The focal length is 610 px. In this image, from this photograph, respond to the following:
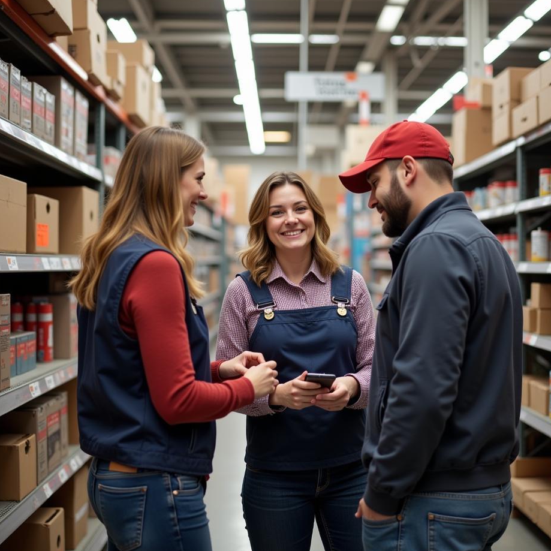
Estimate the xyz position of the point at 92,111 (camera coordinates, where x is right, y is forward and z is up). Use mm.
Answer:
(-1121, 3732, 1007)

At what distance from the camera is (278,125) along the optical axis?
18026 mm

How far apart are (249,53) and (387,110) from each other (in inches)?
104

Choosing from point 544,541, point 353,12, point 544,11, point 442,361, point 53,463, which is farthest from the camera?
point 353,12

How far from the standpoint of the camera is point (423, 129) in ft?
5.08

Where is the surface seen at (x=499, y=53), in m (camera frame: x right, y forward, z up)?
(3.51, 9.40, 3.48)

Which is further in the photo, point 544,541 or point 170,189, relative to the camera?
point 544,541

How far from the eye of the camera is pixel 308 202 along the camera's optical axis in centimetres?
212

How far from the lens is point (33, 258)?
8.14ft

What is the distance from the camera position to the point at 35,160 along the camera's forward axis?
3.03 m

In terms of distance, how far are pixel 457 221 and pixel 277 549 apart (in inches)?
44.8

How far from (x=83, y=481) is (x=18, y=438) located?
2.87 ft

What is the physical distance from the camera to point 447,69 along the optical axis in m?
12.6

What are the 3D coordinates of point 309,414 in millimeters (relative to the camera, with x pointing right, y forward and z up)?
(107, 1907, -437)

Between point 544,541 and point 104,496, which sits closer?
point 104,496

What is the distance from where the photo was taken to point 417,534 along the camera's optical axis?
1.39 metres

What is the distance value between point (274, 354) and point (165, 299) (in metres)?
0.63

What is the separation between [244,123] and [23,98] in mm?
15533

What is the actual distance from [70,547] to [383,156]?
104 inches

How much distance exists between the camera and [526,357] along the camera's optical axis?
3.97m

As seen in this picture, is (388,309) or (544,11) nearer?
(388,309)

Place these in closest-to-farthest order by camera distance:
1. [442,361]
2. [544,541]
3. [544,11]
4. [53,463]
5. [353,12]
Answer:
1. [442,361]
2. [53,463]
3. [544,541]
4. [544,11]
5. [353,12]

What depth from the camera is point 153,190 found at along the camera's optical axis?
153cm
